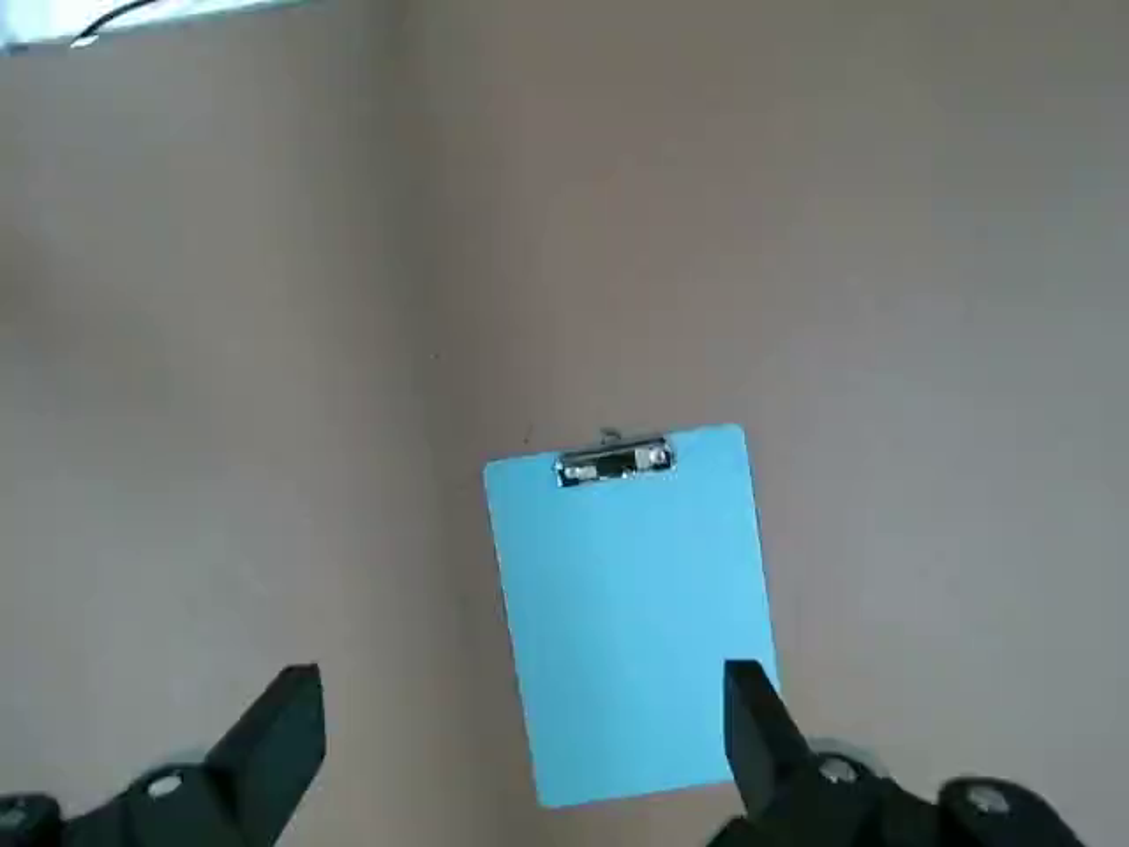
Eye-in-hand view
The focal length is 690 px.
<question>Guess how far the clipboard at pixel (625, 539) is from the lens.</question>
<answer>Around 22.7 inches.</answer>
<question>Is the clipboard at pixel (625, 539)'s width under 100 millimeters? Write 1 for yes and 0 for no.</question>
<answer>0</answer>
